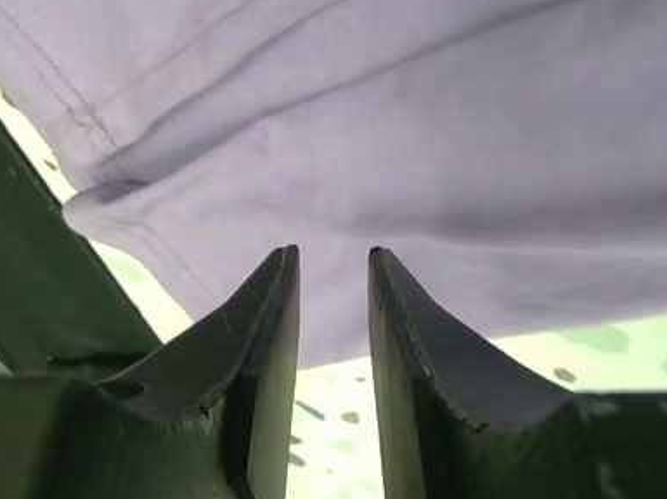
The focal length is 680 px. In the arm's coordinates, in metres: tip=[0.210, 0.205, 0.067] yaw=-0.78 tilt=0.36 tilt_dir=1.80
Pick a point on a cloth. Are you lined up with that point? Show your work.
Cloth: at (518, 23)
Going straight down, the gripper lands at: (398, 117)
Gap right in the image ~ 0.028 m
Gap up in the image ~ 0.034 m
Image right, in the arm's axes = (cos(yaw), sin(yaw)) = (cos(-0.78), sin(-0.78)) = (0.711, -0.703)
Image up, in the arm's axes = (-sin(yaw), cos(yaw)) = (0.703, 0.711)
Move = gap right * image right + gap up * image up = 0.028 * (0.711, -0.703) + 0.034 * (0.703, 0.711) = (0.044, 0.004) m
Target = tip + move = (0.210, 0.205) + (0.044, 0.004) = (0.254, 0.209) m
Length of the move = sqrt(0.044**2 + 0.004**2) = 0.044 m
Lined up (within 0.02 m)? 0.044 >= 0.02, so no
